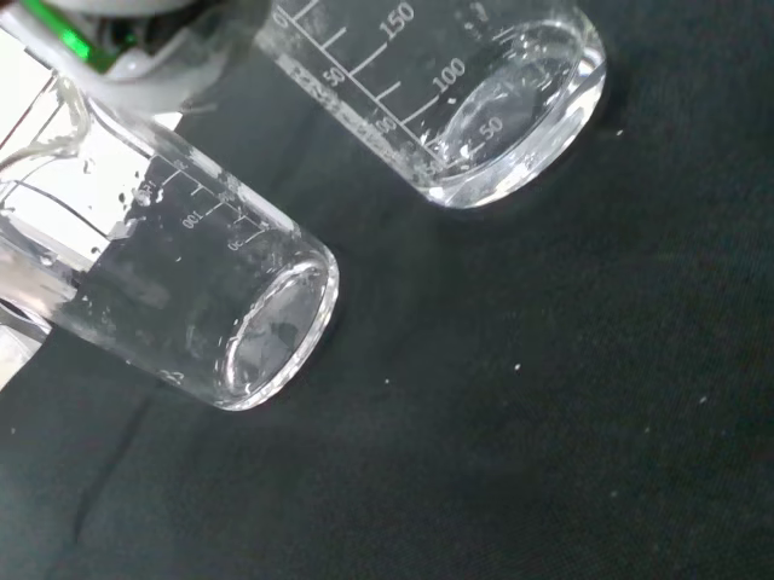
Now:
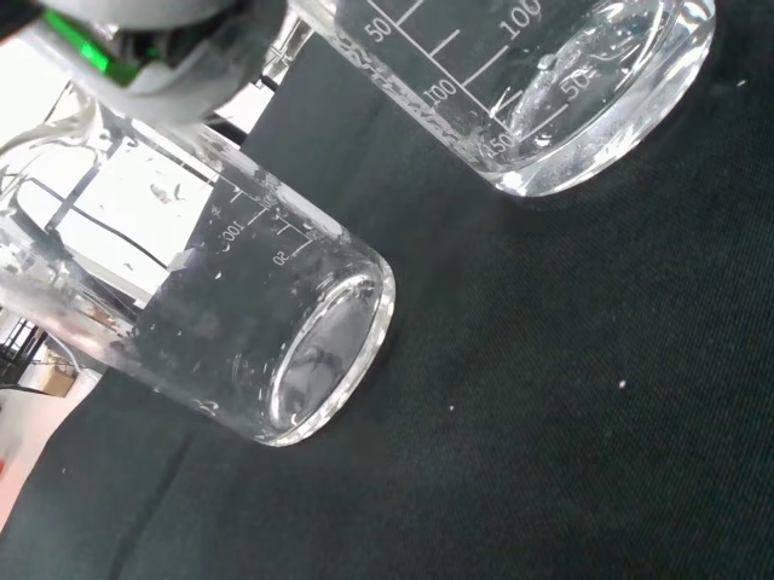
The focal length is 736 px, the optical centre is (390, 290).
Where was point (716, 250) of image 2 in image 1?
[589, 268]
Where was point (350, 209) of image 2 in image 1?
[295, 198]
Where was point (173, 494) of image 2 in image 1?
[133, 452]
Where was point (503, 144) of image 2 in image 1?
[433, 169]
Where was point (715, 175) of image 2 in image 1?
[593, 207]
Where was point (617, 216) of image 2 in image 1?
[521, 232]
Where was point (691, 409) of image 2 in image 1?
[563, 387]
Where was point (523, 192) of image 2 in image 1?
[448, 204]
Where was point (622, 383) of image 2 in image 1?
[517, 366]
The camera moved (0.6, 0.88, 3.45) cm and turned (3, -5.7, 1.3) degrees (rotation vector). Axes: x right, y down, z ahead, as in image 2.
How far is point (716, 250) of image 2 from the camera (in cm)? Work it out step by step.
Match in image 1: (589, 268)
Lens distortion: small
With the camera's turn undone = (589, 268) rotated by (-3, 5.7, -1.3) degrees = (670, 301)
Shift in y = 301 - 250 = 51 px
Pixels from centre = 301 - 290 = 11 px
Depth = (focal length * move down - pixels from centre * move ahead) / shift = (736 * 0.88 - 11 * 3.45) / 51 = (647.68 - 37.95) / 51 = 609.73 / 51 = 12.0 cm
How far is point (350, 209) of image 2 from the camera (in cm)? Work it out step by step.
Match in image 1: (295, 198)
Lens distortion: small
With the camera's turn undone = (295, 198) rotated by (-3, 5.7, -1.3) degrees = (367, 239)
Shift in y = 239 - 209 = 30 px
Pixels from centre = 239 - 290 = -51 px
Depth = (focal length * move down - pixels from centre * move ahead) / shift = (736 * 0.88 - (-51) * 3.45) / 30 = (647.68 - (-175.95)) / 30 = 823.63 / 30 = 27.5 cm
